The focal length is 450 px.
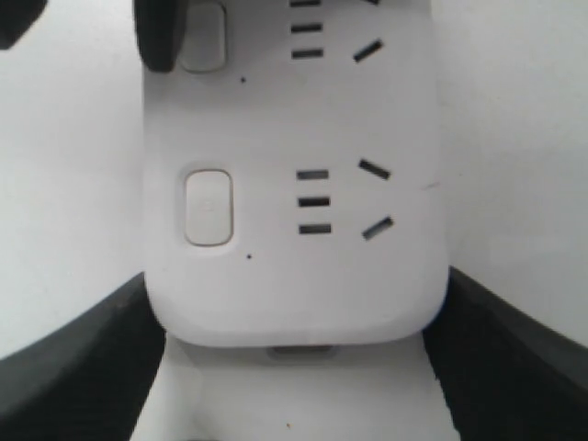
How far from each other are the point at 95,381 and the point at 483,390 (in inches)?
3.03

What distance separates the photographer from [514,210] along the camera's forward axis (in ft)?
0.419

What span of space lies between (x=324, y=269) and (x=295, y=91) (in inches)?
1.62

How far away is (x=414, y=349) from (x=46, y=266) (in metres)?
0.109

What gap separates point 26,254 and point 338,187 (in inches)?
3.84

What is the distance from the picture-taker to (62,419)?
0.074 meters

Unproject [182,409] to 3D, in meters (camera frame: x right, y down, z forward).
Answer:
(-0.031, 0.059, 0.129)

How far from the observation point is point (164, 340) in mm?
127

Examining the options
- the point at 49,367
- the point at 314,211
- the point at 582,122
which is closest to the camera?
the point at 49,367

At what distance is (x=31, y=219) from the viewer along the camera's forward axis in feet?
0.448

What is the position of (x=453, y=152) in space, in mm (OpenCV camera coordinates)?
(46, -14, 130)

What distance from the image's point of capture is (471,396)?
0.324ft

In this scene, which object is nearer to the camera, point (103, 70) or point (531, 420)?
point (531, 420)

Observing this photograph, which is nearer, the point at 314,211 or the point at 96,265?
the point at 314,211

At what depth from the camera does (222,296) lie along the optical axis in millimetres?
101

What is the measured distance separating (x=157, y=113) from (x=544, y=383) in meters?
0.093

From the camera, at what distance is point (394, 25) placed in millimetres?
104

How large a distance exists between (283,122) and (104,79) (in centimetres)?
6.8

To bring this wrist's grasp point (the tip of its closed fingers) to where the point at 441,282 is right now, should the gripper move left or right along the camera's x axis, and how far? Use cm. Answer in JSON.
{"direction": "right", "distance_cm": 3.1}

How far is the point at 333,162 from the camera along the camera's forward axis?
0.334ft

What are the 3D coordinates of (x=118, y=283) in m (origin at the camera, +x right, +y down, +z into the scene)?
(-0.051, 0.024, 0.133)

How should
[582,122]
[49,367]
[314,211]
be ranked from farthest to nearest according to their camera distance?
1. [582,122]
2. [314,211]
3. [49,367]

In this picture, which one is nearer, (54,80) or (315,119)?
(315,119)

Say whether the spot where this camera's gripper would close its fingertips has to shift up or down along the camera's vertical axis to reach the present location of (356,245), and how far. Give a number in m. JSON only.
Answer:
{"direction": "up", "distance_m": 0.022}

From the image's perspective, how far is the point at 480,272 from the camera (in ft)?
0.416

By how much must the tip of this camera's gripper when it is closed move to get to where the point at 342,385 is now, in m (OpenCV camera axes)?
(0.012, 0.020, 0.007)

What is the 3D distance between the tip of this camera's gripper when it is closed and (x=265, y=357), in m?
0.018
